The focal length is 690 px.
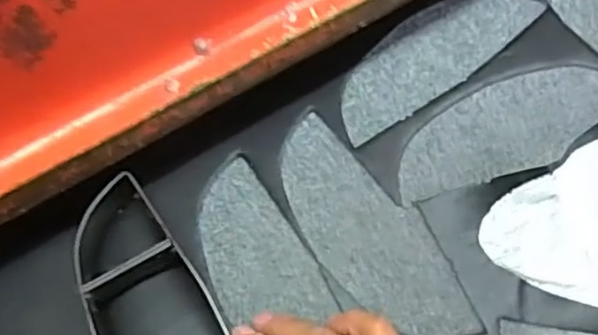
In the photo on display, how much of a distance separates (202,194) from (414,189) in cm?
13.3

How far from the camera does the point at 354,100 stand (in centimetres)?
45.9

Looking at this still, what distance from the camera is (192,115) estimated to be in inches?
15.92

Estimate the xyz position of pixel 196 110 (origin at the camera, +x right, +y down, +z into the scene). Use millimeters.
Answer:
(-57, -32, 404)

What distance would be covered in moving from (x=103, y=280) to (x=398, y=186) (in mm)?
182

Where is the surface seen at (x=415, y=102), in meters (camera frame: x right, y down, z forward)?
(0.079, -0.043, 0.456)

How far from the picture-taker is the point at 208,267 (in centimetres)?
41.4

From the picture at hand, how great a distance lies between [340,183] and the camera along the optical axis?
1.424 feet

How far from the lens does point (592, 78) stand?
0.452 meters

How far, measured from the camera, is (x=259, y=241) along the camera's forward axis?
16.63 inches

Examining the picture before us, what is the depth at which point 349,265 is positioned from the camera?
0.407m

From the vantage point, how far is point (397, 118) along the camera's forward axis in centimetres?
45.1

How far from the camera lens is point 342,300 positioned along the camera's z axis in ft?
1.306

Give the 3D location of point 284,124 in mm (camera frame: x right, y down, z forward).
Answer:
(-8, -28, 456)

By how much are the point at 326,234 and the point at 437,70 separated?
0.466 feet
